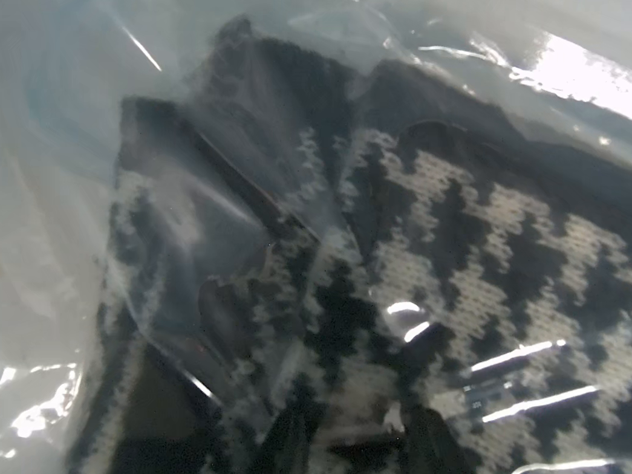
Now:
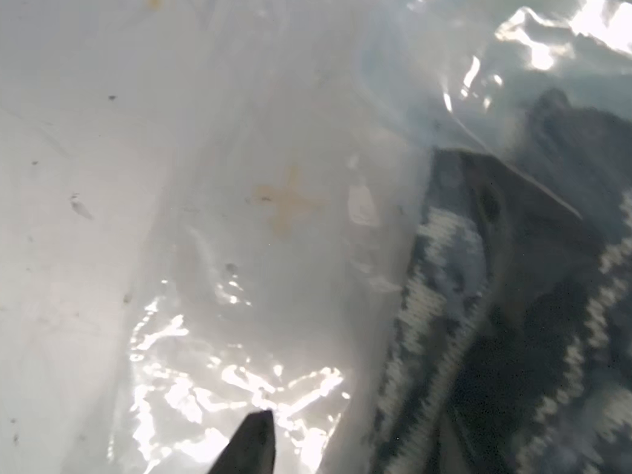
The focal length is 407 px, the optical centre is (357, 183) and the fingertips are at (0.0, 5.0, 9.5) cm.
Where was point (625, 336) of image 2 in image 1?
[304, 286]
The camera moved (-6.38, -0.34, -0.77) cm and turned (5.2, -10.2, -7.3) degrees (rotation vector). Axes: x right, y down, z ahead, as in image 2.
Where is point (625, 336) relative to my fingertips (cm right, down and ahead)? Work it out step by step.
In image 1: (304, 286)
Lens distortion: small
Without the rotation = (304, 286) rotated by (-5.2, 10.2, 7.3) degrees = (361, 322)
Disparity in x = 361 − 625 = -264 px
Pixels from centre = 361 − 357 = 4 px
Depth = (focal length × move right − pixels from centre × move ahead) / disparity = (407 × (-6.38) − 4 × (-0.77)) / (-264) = (-2596.66 − (-3.08)) / (-264) = -2593.58 / (-264) = 9.8 cm
Right of the camera ≈ 6.5 cm
Down from the camera ≈ 3.5 cm
From the fingertips = (right, down, depth) − fingertips = (6.5, 3.5, 9.8) − (0.0, 5.0, 9.5) = (6.5, -1.5, 0.3) cm
Between the fingers? no
